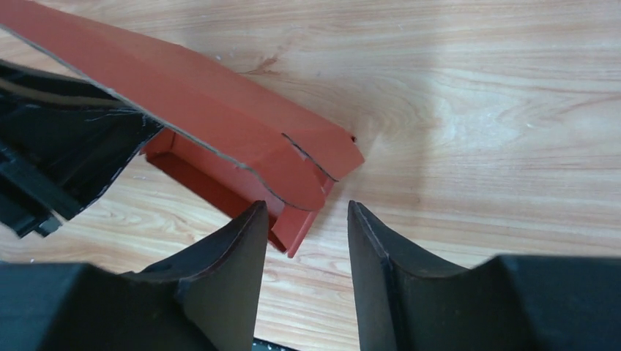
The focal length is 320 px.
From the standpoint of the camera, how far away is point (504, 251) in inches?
6.79

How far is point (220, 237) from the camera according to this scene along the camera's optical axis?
0.329 ft

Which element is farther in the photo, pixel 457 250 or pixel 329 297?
pixel 329 297

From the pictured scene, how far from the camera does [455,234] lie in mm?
180

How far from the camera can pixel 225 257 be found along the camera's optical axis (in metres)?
0.084

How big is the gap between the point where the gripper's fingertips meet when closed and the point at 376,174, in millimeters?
65

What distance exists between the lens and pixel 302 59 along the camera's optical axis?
7.61 inches

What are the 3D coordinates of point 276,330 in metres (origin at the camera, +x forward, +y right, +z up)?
(0.236, -0.023, -0.119)

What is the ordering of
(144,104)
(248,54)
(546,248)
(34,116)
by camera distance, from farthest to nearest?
(248,54) → (546,248) → (34,116) → (144,104)

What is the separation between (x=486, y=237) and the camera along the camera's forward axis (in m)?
0.174

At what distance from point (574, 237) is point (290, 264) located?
16.4 centimetres

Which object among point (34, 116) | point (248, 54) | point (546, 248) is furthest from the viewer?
point (248, 54)

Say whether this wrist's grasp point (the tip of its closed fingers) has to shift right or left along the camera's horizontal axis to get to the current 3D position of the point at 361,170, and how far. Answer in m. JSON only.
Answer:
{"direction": "right", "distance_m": 0.039}

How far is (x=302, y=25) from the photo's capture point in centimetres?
18.9

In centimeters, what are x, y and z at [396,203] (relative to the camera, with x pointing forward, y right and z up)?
(18.8, 5.3, -1.8)

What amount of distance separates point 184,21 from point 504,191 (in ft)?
0.752

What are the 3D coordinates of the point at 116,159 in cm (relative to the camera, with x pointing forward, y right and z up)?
(19.4, -11.9, 0.9)

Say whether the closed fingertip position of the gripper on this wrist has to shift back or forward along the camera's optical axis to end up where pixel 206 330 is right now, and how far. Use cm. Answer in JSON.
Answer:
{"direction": "back", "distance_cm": 8.5}

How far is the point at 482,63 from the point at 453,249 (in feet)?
0.339

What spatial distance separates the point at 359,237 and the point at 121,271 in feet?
0.875

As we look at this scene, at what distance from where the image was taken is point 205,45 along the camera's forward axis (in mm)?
215

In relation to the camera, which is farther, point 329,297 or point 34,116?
point 329,297

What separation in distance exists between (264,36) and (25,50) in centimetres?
24.2

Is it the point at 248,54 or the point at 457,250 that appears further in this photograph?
the point at 248,54

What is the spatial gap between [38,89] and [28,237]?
246mm

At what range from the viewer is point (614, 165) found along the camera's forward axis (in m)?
0.149

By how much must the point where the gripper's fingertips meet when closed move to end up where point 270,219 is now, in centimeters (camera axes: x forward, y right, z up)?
(6.8, -1.9, -1.3)
